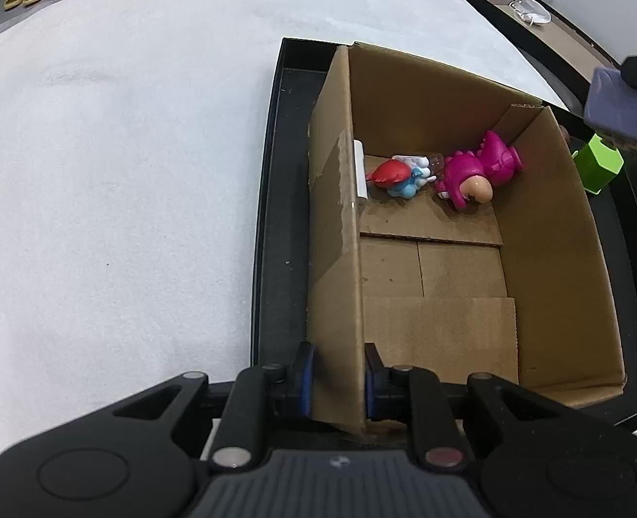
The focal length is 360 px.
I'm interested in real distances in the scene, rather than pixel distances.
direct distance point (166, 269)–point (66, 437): 7 inches.
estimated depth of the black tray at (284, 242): 9 inches.
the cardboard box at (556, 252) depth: 8 inches.
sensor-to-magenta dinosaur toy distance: 9 inches.
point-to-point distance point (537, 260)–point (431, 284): 3 inches.
